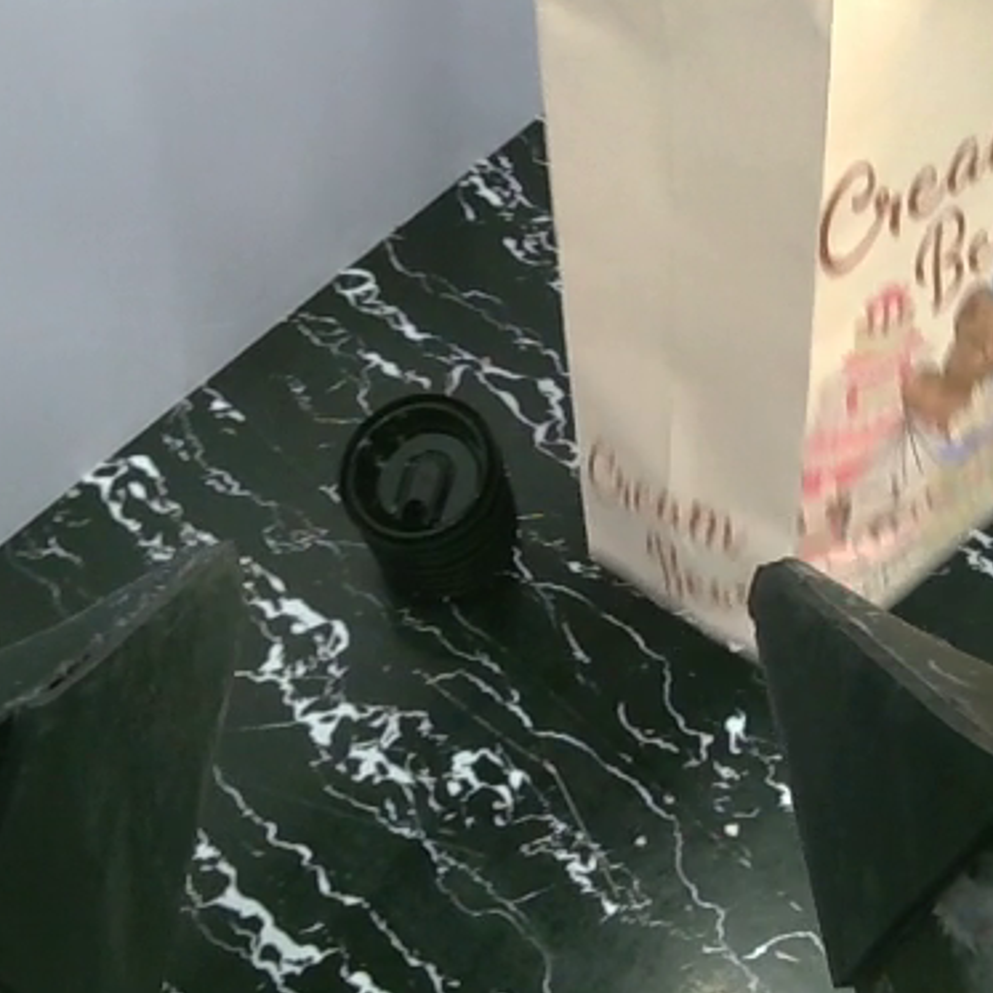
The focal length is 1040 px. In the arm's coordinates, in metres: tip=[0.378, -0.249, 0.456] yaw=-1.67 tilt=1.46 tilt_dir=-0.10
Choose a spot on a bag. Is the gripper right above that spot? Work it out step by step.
Bag: at (863, 35)
Going straight down, the gripper lands at: (544, 974)
Error right in the image ≈ 0.084 m
Error up in the image ≈ 0.150 m
Image right, in the arm's axes = (cos(yaw), sin(yaw)) = (cos(-1.67), sin(-1.67)) = (-0.099, -0.995)
Image up, in the arm's axes = (-sin(yaw), cos(yaw)) = (0.995, -0.099)
Move = error right × image right + error up × image up = 0.084 × (-0.099, -0.995) + 0.150 × (0.995, -0.099) = (0.141, -0.098) m
New position = tip + move = (0.378, -0.249) + (0.141, -0.098) = (0.519, -0.347) m
Length of the move = √(0.141² + (-0.098)²) = 0.172 m
Lined up (within 0.02 m)? 0.172 ≥ 0.02, so no
